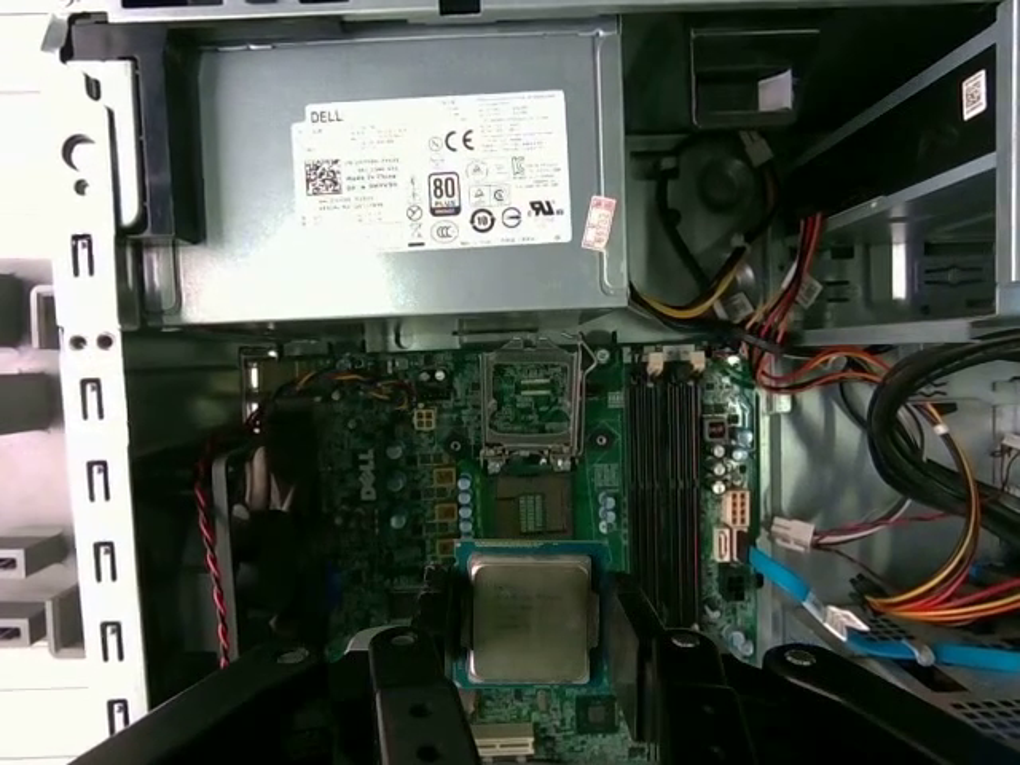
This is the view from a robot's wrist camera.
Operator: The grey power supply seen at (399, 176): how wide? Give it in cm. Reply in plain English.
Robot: The width of the grey power supply seen at (399, 176) is 7.9 centimeters.
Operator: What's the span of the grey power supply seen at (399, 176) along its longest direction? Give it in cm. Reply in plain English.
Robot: The object referred to as the grey power supply seen at (399, 176) is roughly 11.9 centimeters long.
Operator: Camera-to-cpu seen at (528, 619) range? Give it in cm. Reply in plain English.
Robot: The estimated depth of the cpu seen at (528, 619) from the camera is 15.5 centimeters.
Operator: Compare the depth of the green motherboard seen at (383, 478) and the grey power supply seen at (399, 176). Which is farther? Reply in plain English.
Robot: Of the green motherboard seen at (383, 478) and the grey power supply seen at (399, 176), the one farther from the camera is the green motherboard.
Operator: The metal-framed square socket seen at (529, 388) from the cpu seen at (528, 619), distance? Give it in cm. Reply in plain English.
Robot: In the real scene, the metal-framed square socket seen at (529, 388) and the cpu seen at (528, 619) are separated by 18.0 centimeters, point to point.
